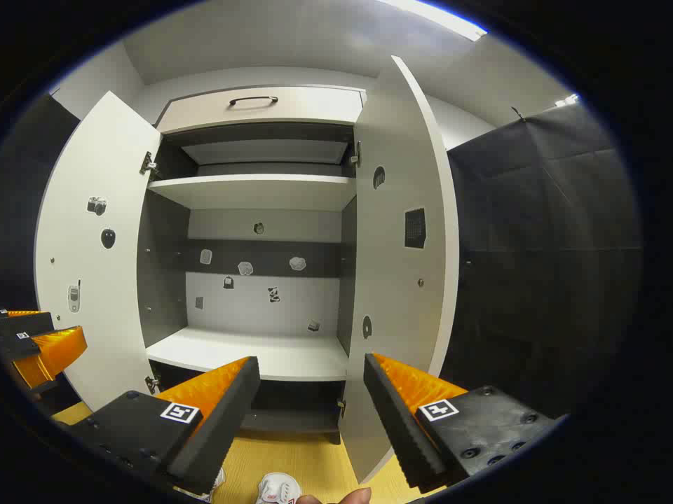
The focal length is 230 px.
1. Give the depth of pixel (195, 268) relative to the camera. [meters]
~0.615 m
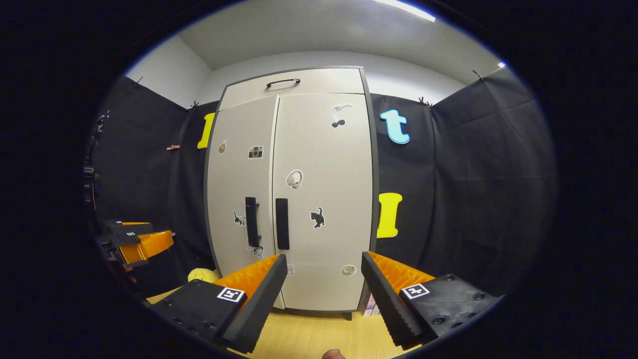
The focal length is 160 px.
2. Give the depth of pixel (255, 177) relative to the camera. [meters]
~0.410 m
